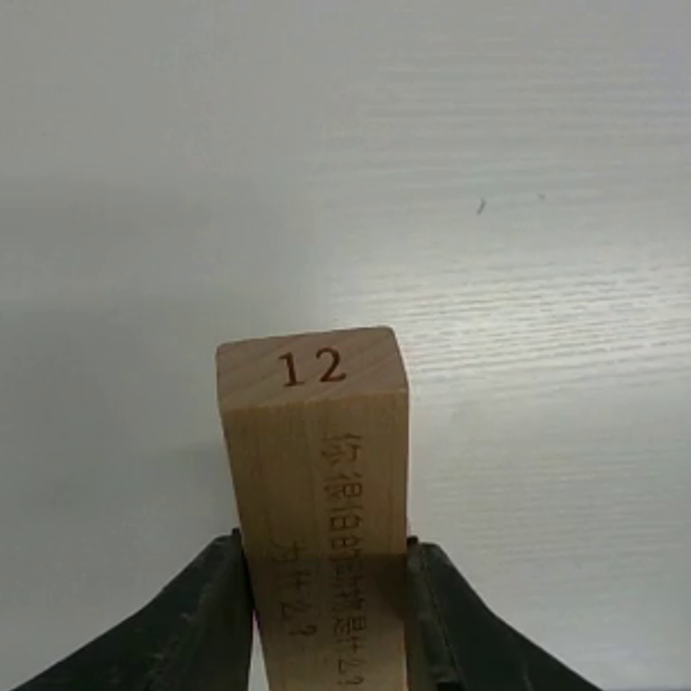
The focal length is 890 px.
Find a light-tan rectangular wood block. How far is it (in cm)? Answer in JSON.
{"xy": [310, 405], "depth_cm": 11.6}
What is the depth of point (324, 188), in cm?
31.8
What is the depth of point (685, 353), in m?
0.339
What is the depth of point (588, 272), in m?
0.331
